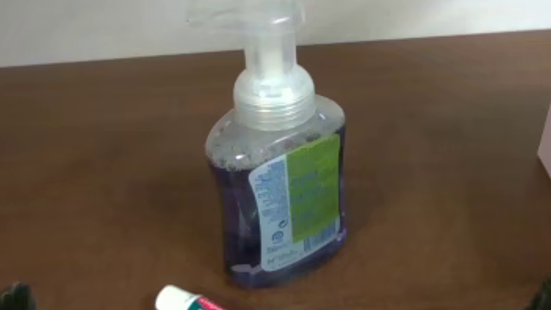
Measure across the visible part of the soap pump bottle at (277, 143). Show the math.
Physical size ≈ 7.3 cm
Opposite edges: (206, 145), (343, 143)
Apparent size = √((343 - 206)² + (145 - 143)²) = 137 px
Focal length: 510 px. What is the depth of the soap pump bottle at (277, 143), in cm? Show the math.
Distance = focal length · physical size / apparent size = 510 · 7.3 / 137 = 27.2 cm
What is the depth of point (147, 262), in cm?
33.1
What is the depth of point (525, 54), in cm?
56.5
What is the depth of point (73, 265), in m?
0.331
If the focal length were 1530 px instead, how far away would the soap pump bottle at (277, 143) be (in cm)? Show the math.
Distance = focal length · physical size / apparent size = 1530 · 7.3 / 137 = 81.5 cm
